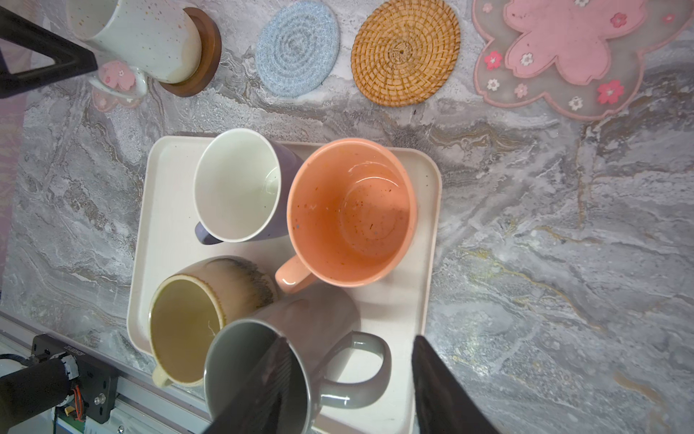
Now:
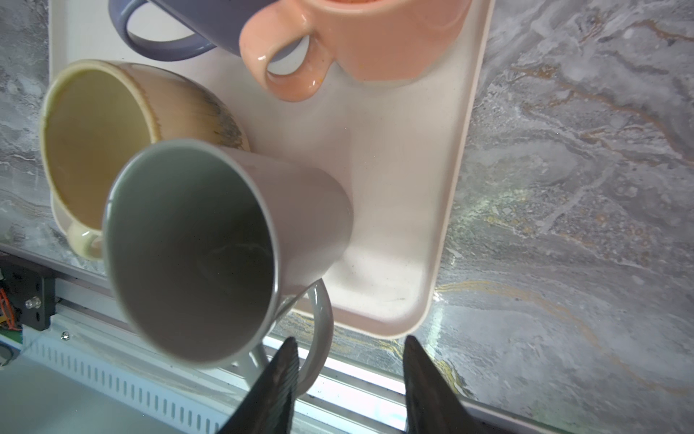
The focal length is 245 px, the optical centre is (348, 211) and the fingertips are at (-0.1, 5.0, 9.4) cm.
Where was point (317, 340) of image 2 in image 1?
out of view
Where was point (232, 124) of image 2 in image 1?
[265, 286]
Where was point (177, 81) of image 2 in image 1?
[230, 267]
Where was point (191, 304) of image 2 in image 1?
out of view
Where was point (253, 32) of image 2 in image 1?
[283, 274]
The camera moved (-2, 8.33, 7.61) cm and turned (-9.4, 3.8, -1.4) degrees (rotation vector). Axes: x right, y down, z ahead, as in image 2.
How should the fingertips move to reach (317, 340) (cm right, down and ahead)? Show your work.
Same point in image 1: out of view, so can't triangulate
Depth: about 13.7 cm
Right of the camera: about -1.8 cm
Down from the camera: about 6.8 cm
Offset = (right, down, depth) - fingertips = (-1.8, 6.8, 13.7) - (-0.1, 5.0, 9.4) = (-1.7, 1.8, 4.3) cm
Would closing now pinch that exact spot? no
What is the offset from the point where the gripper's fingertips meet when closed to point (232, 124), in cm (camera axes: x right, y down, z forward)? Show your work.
Same point in image 1: (265, 286)
Lens distortion: small, but non-square pixels can throw off triangulation
Depth: about 16.3 cm
Right of the camera: about -7.8 cm
Down from the camera: about -5.5 cm
Offset = (right, down, depth) - fingertips = (-7.8, -5.5, 16.3) - (-0.1, 5.0, 9.4) = (-7.7, -10.5, 6.9) cm
Would closing now pinch that exact spot? no
